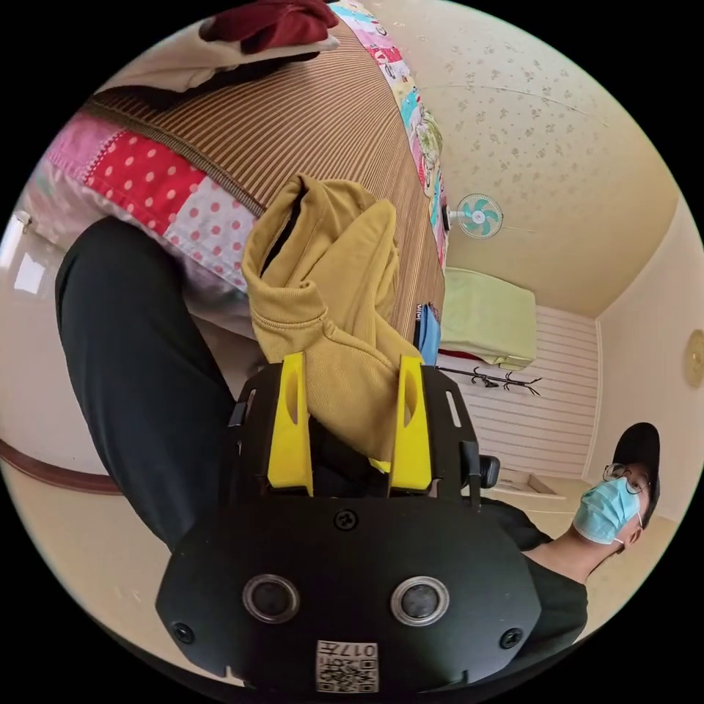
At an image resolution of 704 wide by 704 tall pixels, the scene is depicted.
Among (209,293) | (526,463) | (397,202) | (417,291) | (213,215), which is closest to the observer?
(213,215)

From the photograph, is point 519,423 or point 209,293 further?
point 519,423

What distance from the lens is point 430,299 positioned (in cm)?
101.8

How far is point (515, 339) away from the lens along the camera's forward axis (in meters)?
1.844

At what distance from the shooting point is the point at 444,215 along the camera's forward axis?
122.4 centimetres

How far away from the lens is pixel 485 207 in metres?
1.054

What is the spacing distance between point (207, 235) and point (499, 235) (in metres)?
2.179

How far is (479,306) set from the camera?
1.982 meters

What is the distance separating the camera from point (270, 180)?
0.162 m

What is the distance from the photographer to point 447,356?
95.39 inches

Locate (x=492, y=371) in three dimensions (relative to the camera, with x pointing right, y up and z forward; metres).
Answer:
(1.604, -0.161, 2.121)

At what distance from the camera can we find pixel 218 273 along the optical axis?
18.1cm

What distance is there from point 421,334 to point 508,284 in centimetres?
200.8

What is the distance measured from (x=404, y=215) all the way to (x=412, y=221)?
0.308 ft

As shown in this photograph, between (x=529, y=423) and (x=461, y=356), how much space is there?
1196 mm

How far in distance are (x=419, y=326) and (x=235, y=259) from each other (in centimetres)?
74.2

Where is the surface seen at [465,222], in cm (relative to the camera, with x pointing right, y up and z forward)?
(81.0, 99.7, 121.3)

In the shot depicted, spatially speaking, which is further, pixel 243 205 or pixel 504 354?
pixel 504 354

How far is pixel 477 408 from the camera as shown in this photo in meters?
2.156

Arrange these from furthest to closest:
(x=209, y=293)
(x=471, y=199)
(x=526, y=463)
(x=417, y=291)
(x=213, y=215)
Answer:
(x=526, y=463), (x=471, y=199), (x=417, y=291), (x=209, y=293), (x=213, y=215)

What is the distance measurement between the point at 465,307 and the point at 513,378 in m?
1.030

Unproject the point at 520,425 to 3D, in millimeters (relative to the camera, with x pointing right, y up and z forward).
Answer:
(1940, -800, 1909)

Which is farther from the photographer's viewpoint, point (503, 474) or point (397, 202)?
point (503, 474)
